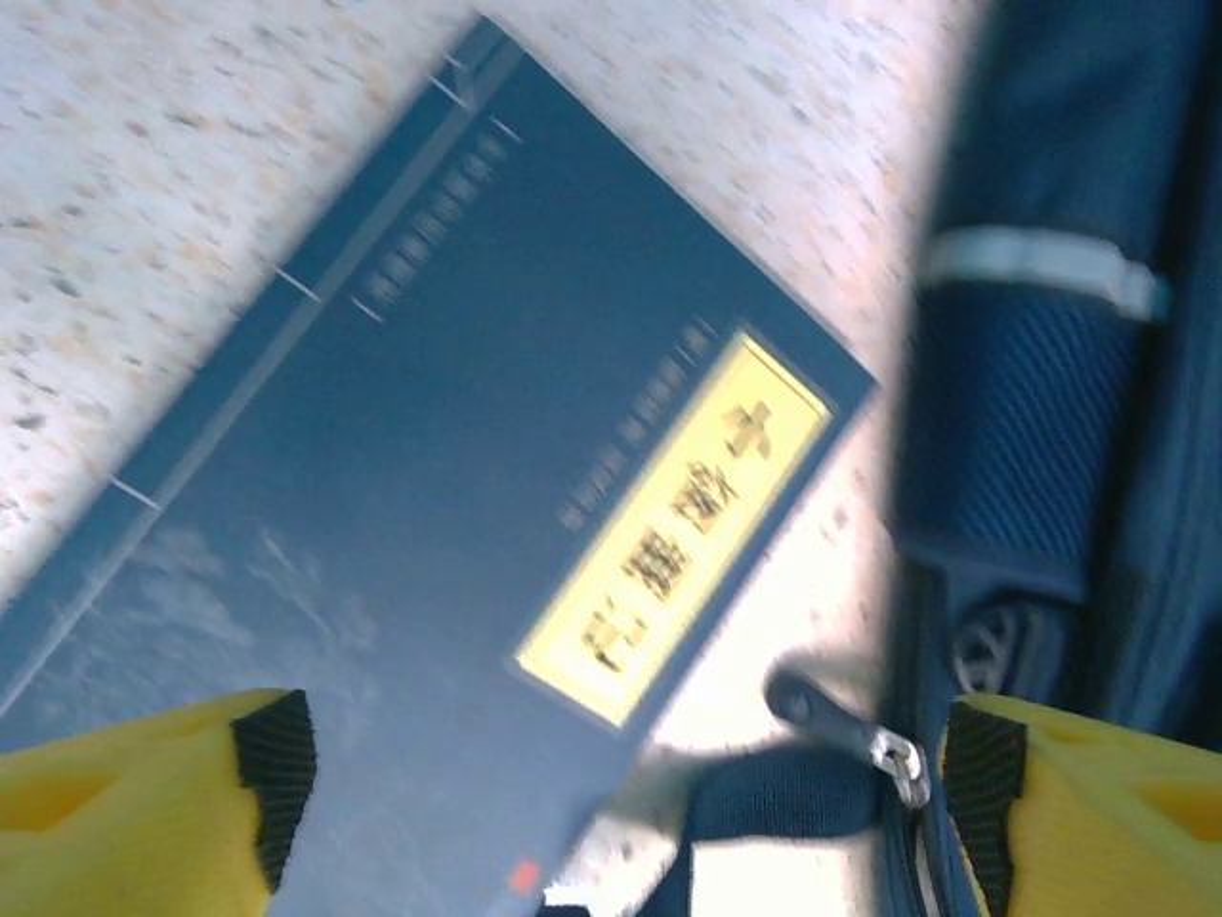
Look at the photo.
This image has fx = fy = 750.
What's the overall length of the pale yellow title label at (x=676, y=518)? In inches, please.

Approx. 3.7 in

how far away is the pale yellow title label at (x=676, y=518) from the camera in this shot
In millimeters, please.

Approx. 180 mm

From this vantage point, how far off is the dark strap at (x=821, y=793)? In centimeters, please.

Approx. 20.5 cm

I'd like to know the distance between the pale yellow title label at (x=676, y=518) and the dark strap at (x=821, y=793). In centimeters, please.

Approx. 9.2 cm

